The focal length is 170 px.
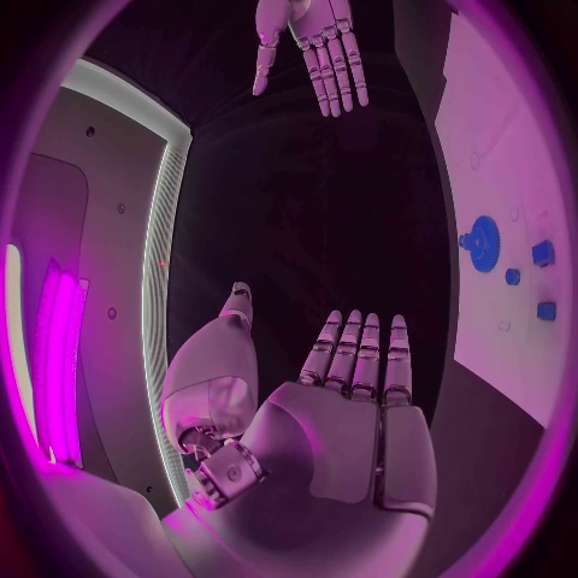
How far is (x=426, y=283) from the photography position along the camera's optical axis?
42.0 centimetres

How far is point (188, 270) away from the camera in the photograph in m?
1.033

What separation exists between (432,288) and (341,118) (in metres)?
0.655

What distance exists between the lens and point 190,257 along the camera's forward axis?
1023 millimetres

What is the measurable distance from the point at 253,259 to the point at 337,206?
1.339 ft

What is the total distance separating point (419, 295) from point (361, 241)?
0.242 m

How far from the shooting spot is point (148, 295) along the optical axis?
1.089 metres

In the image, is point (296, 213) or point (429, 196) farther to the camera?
point (296, 213)

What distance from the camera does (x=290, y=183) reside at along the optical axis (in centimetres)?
65.1

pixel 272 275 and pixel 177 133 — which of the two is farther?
pixel 177 133

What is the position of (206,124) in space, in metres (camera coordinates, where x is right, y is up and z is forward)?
(-0.778, 1.205, 1.085)

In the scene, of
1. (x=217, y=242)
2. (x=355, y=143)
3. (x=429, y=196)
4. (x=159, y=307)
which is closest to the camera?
(x=429, y=196)

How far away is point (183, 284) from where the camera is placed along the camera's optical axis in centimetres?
106.6

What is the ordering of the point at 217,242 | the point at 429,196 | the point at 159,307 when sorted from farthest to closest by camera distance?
the point at 159,307
the point at 217,242
the point at 429,196

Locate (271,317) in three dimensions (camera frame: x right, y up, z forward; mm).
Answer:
(-79, -89, 638)

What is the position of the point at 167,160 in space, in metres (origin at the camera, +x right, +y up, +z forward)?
(-1.209, 1.005, 1.137)

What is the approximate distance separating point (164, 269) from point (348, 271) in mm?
1469

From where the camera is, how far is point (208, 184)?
961 millimetres

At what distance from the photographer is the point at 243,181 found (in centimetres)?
79.0

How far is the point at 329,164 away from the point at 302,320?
0.503m

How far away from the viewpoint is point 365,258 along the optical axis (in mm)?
506

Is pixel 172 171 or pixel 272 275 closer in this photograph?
pixel 272 275

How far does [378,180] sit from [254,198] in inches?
21.99
